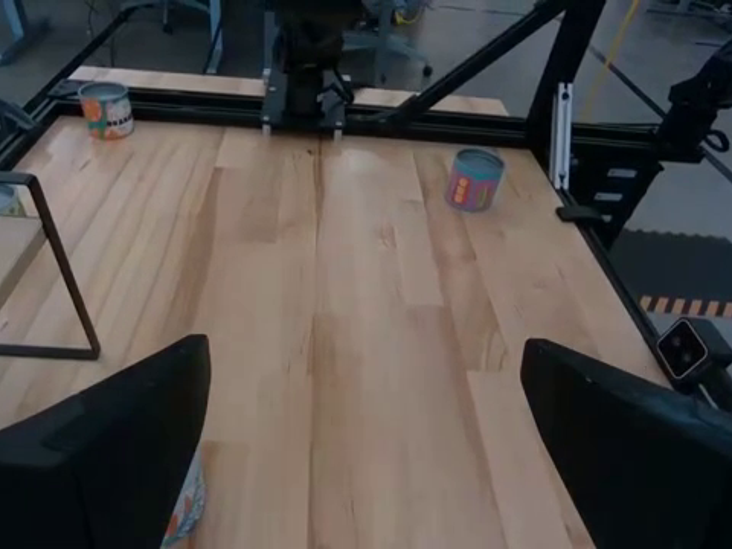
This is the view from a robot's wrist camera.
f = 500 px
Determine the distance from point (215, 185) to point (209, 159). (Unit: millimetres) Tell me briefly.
The Euclidean distance from point (215, 185) to point (209, 159) measures 63 mm.
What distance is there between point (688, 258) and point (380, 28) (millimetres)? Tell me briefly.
The distance from point (688, 258) to point (380, 28) is 2294 mm.
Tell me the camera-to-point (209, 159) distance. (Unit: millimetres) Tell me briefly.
In camera coordinates, point (209, 159) has a depth of 660 mm.
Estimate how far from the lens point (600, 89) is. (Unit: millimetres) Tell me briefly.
The camera is separated from point (600, 89) by 3501 mm.
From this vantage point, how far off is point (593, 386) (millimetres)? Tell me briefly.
From the lens, point (593, 386) is about 87 mm away.
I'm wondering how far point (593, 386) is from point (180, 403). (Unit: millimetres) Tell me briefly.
distance from point (180, 403) to point (593, 386) is roughly 72 mm
